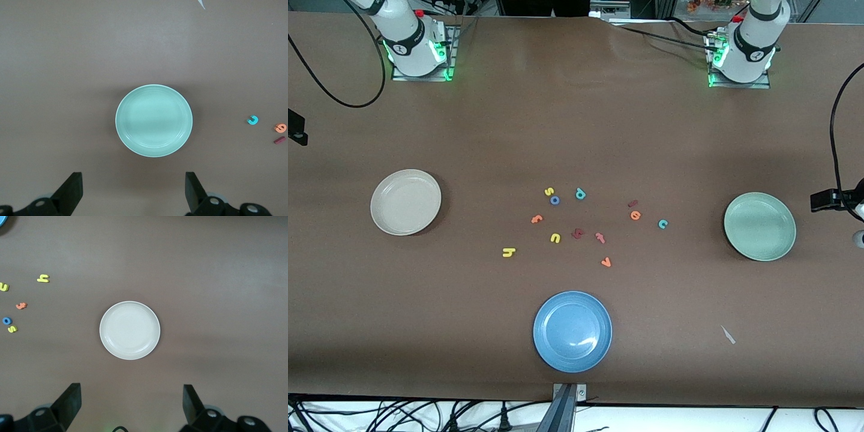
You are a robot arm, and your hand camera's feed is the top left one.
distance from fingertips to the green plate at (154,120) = 31 centimetres
